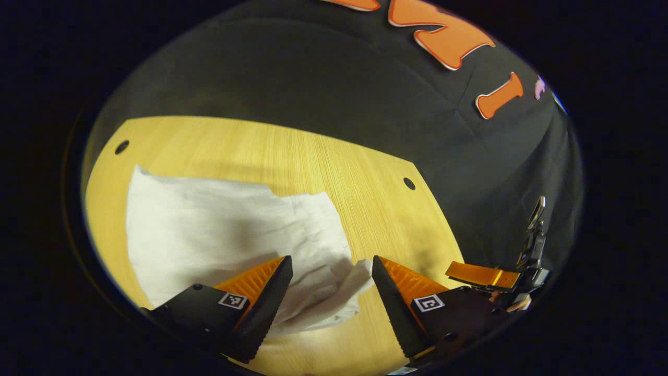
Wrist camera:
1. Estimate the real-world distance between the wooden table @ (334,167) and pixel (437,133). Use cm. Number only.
35.1
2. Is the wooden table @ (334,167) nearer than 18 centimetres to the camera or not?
nope
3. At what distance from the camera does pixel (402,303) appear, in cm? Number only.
7.0
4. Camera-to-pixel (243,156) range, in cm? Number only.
23.5
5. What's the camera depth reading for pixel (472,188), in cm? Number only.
45.9
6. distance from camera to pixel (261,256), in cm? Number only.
16.0
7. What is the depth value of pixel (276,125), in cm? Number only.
31.7
